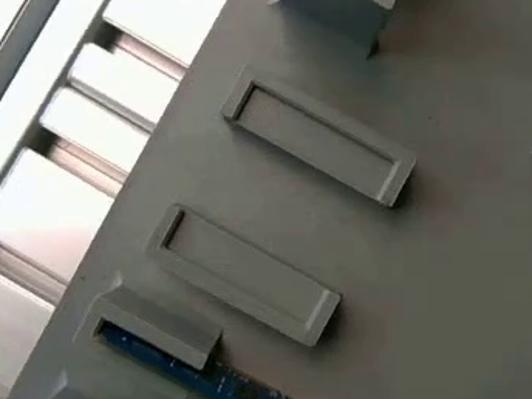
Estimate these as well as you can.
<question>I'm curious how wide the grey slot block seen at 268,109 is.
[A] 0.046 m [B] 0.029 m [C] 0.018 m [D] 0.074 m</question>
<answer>C</answer>
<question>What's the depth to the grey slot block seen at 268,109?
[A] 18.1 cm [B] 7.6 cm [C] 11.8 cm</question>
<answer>A</answer>
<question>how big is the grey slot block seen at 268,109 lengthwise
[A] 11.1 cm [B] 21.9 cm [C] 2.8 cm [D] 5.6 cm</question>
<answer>D</answer>
